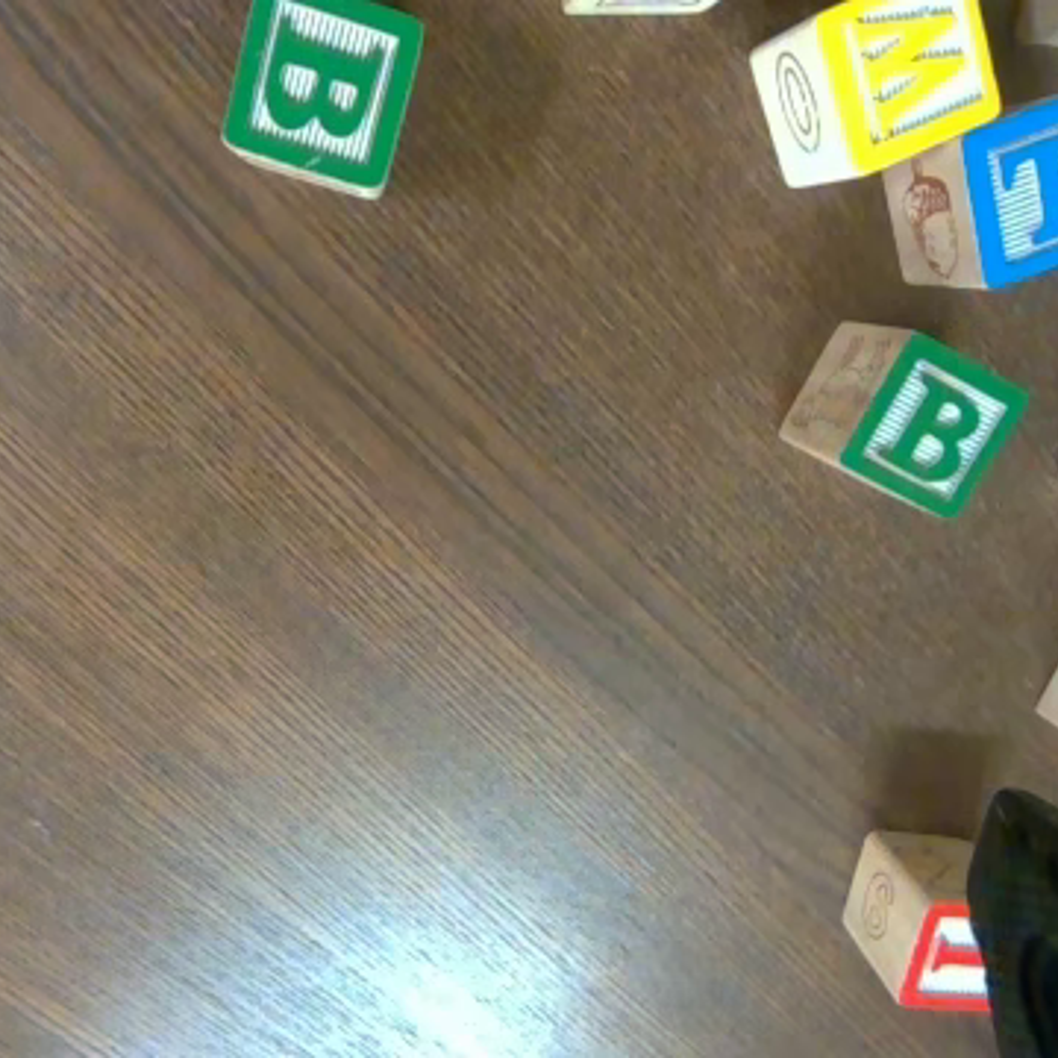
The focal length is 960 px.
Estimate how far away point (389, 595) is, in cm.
22.8
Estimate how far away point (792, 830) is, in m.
0.253
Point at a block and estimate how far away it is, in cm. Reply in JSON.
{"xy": [333, 48], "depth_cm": 16.7}
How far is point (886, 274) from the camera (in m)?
0.215
